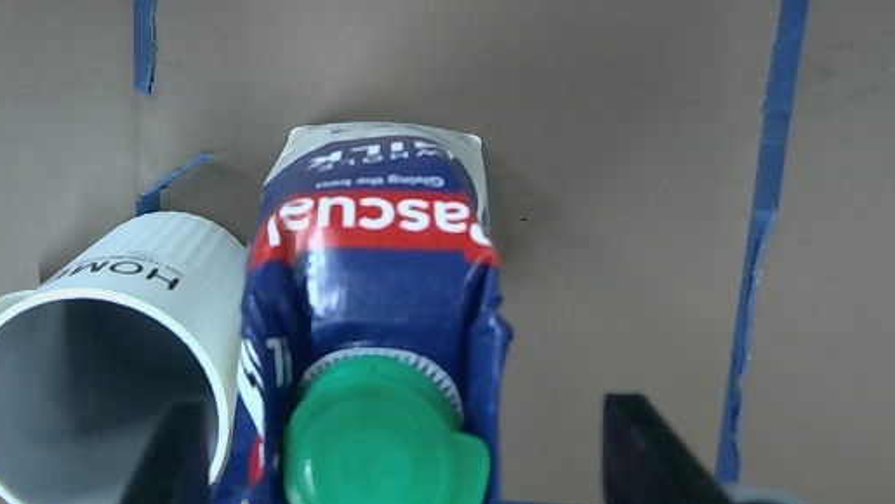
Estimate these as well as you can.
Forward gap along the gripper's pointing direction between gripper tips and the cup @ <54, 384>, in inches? Approximately 5.2 in.
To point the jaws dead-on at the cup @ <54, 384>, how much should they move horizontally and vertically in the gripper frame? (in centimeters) 11.8 cm left, 4.9 cm down.
